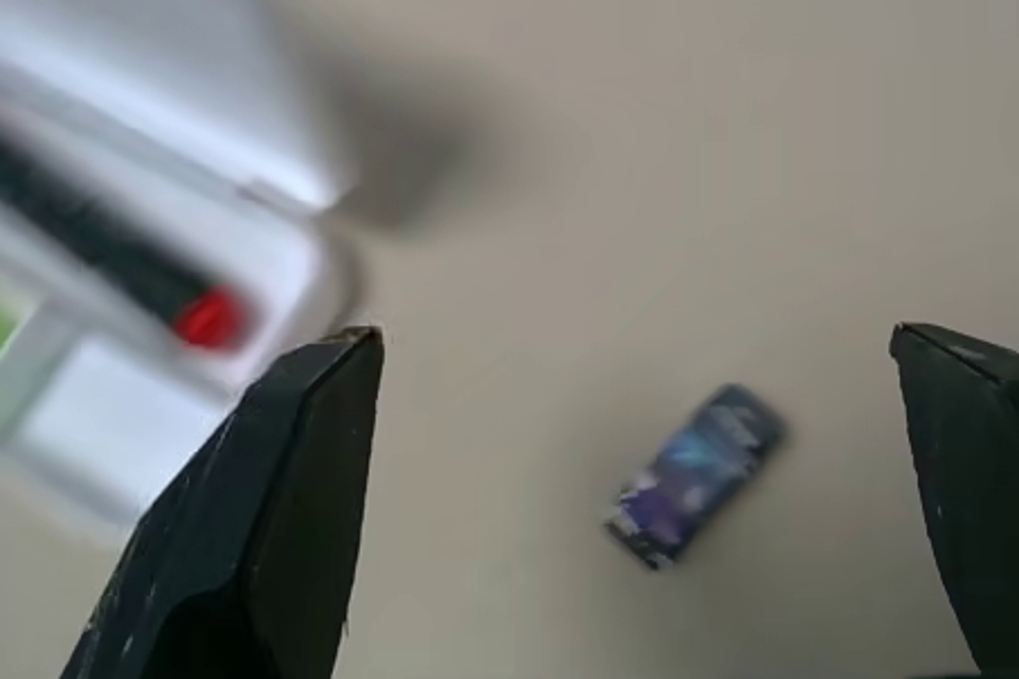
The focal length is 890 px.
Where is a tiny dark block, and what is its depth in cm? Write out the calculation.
Location: (696, 477)
Opposite edges: (629, 548), (762, 401)
Apparent span = sqrt((762 - 629)^2 + (548 - 401)^2) = 198 px
Physical span: about 4.3 cm
Depth = focal length * physical span / apparent span = 890 * 4.3 / 198 = 19.3 cm
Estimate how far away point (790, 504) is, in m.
0.193
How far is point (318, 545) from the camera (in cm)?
9.3
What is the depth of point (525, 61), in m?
0.239
